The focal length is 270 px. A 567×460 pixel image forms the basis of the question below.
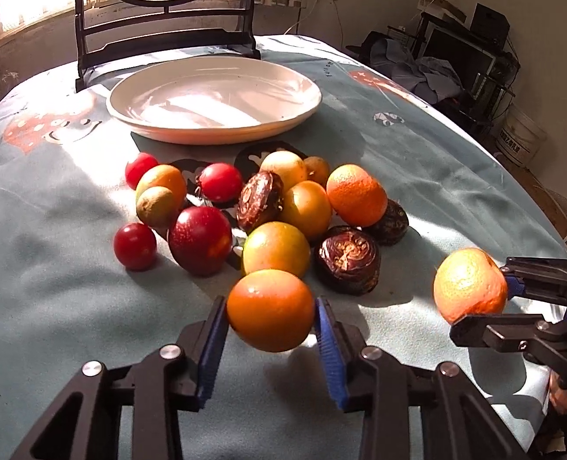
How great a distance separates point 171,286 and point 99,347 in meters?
0.059

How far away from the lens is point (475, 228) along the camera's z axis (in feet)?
0.761

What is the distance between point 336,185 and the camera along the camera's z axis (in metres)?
0.170

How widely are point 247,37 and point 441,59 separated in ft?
4.314

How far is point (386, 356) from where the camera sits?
7.4cm

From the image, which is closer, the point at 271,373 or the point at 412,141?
the point at 271,373

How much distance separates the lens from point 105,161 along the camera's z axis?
205 mm

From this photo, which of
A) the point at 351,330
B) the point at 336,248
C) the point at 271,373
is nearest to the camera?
the point at 351,330

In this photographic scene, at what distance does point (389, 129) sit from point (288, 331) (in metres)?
0.317

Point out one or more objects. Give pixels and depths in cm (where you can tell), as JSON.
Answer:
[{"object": "tangerine", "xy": [357, 195], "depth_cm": 16.6}, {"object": "empty white plate", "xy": [218, 134], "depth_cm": 20.4}, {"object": "pale blue tablecloth", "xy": [30, 240]}]

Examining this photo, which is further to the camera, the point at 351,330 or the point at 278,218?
the point at 278,218

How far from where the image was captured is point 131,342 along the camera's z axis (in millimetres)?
121

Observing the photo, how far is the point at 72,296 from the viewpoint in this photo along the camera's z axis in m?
0.126

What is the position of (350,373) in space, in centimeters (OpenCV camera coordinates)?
(2.1, 4.5, 7.3)

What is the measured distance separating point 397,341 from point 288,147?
0.649 feet

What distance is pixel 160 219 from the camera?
0.470 ft

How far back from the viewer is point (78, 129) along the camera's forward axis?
0.233 metres

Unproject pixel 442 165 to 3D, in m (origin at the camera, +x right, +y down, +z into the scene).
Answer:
(0.203, -0.083, 0.292)
